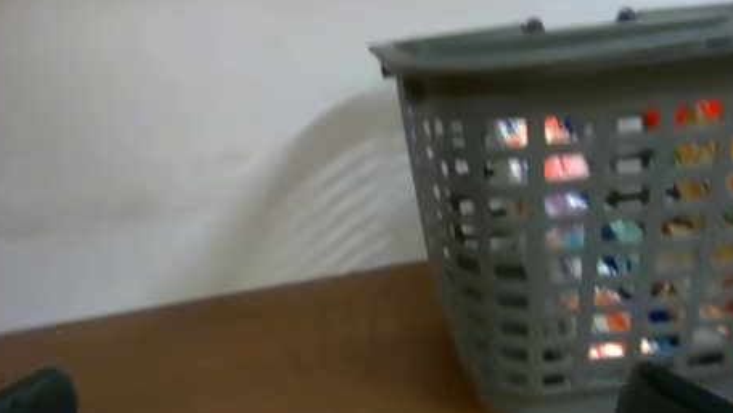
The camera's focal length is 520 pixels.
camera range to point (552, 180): 0.30 m
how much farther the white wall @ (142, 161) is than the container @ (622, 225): 0.26 m
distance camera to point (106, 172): 0.58 m
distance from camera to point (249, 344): 0.54 m
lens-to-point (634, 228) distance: 0.32 m
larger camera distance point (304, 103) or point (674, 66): point (304, 103)
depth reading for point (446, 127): 0.30 m
